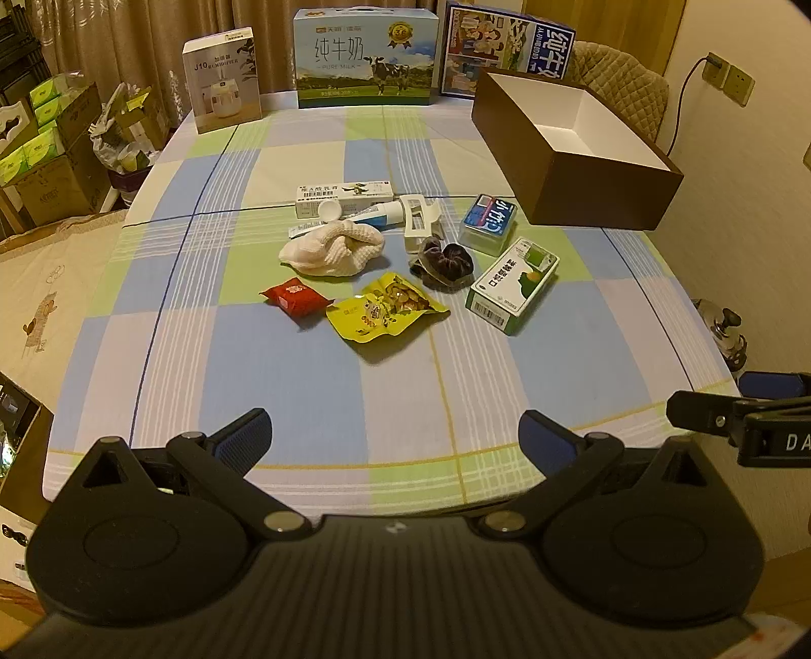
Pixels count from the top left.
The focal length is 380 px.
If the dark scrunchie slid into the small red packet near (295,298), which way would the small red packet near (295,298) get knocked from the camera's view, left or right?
left
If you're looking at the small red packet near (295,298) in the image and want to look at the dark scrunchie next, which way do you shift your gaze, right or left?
right
